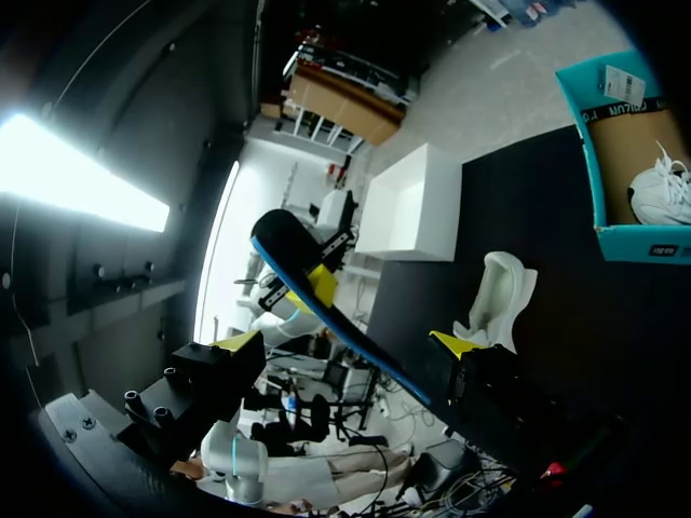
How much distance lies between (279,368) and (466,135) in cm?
288.4

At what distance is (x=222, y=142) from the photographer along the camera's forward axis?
14.084 ft

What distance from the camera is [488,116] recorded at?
1372 millimetres

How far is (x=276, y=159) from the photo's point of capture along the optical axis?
187.58 inches

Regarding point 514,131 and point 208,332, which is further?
point 208,332

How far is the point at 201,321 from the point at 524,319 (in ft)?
17.594

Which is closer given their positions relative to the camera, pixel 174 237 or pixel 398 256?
pixel 398 256

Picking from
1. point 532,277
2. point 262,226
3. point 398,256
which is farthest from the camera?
point 398,256

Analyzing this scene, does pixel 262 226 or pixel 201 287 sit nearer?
pixel 262 226

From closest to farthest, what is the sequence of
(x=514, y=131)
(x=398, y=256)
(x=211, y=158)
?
(x=398, y=256), (x=514, y=131), (x=211, y=158)

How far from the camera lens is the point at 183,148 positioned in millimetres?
2987

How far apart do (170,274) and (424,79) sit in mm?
5986

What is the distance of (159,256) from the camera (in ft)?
10.607

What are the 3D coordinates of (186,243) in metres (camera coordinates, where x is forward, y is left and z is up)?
(4.142, 3.551, 0.248)

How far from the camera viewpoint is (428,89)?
93.96 inches

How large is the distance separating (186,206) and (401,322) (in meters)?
5.086

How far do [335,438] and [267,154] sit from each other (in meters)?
5.552

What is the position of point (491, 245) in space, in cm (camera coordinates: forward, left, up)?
(45.5, -33.5, 2.1)

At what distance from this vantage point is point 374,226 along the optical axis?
2.657ft

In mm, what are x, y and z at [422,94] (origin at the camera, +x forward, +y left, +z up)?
(2511, -1057, 2250)

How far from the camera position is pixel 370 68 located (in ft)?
8.355

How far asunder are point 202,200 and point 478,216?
527.1 centimetres

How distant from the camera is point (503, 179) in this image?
1.455 feet
